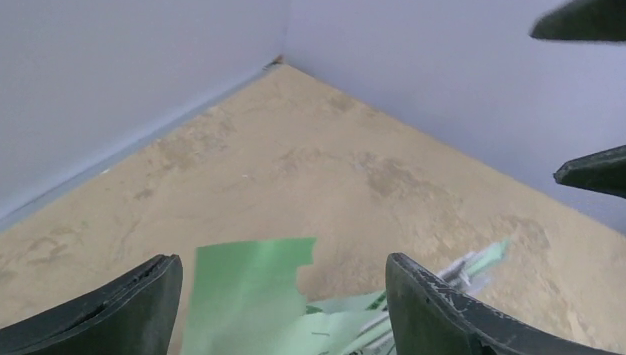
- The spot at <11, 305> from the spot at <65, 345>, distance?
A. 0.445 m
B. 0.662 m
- A
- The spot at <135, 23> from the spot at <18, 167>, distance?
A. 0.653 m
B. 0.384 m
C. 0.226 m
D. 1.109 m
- C
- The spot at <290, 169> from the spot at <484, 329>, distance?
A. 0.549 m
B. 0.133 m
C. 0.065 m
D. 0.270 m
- A
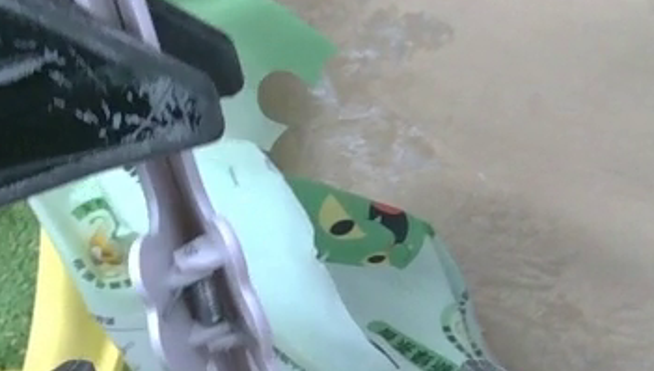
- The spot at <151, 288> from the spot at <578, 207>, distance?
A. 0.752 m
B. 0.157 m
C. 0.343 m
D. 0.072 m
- C
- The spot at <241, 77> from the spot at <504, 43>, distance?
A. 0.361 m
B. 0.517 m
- A
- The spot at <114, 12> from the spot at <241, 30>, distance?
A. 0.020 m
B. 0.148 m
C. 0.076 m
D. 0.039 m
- B
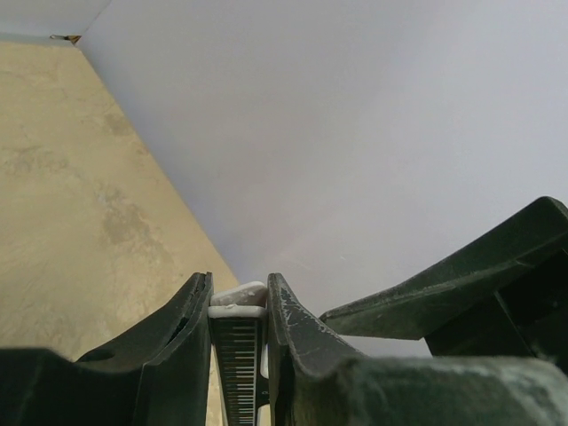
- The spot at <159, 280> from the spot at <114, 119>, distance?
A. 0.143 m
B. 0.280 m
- B
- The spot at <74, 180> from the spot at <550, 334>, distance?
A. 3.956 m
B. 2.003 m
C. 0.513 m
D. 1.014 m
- C
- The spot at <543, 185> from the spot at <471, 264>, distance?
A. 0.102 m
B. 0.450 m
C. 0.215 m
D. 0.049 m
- B
